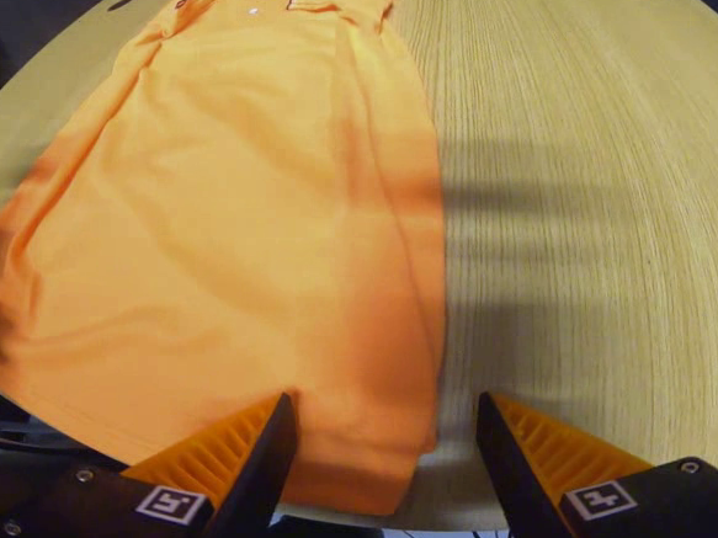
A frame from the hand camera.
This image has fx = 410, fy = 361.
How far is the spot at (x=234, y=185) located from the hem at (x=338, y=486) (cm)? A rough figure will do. 16 cm
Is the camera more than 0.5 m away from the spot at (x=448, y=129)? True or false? false
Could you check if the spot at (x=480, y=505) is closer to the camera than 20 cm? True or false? true
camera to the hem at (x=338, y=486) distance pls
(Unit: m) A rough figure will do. 0.13 m
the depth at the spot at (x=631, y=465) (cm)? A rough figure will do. 8 cm
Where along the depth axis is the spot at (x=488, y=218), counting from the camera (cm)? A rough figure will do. 17 cm
